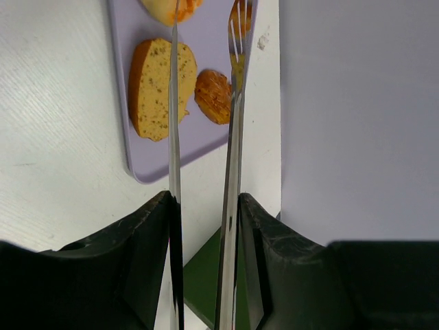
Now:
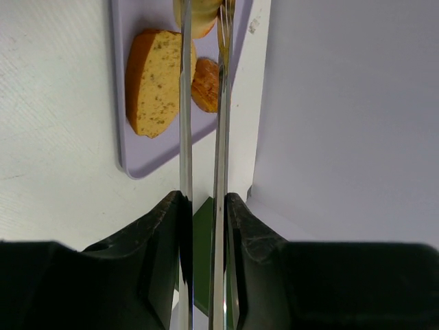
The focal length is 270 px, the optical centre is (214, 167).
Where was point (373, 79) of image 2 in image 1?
[390, 86]
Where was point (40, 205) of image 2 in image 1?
[49, 196]
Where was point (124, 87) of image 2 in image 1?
[126, 89]
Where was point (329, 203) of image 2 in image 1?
[363, 229]
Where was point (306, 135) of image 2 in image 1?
[330, 153]
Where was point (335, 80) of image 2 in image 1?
[351, 91]
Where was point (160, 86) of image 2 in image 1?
[159, 91]
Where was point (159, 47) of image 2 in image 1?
[156, 53]
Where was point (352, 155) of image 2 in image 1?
[380, 172]
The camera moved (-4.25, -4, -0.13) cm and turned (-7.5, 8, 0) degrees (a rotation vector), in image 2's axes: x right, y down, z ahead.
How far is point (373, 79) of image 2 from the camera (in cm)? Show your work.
In image 1: (390, 86)
Lens distortion: small
With the camera's turn undone = (390, 86) rotated by (7.5, -8, 0) degrees = (347, 54)
Parallax in x = 347 - 373 = -26 px
Pixels from centre = 347 - 214 = 133 px
Depth = (focal length * move right - pixels from centre * move ahead) / parallax = (270 * (-4.25) - 133 * (-0.13)) / (-26) = (-1147.5 - (-17.29)) / (-26) = -1130.21 / (-26) = 43.5 cm
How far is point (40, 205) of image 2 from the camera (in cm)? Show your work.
In image 1: (49, 196)
Lens distortion: small
With the camera's turn undone = (49, 196) rotated by (7.5, -8, 0) degrees = (-7, 162)
Parallax in x = -7 - 40 = -47 px
Pixels from centre = -7 - 214 = -221 px
Depth = (focal length * move right - pixels from centre * move ahead) / parallax = (270 * (-4.25) - (-221) * (-0.13)) / (-47) = (-1147.5 - 28.73) / (-47) = -1176.23 / (-47) = 25.0 cm
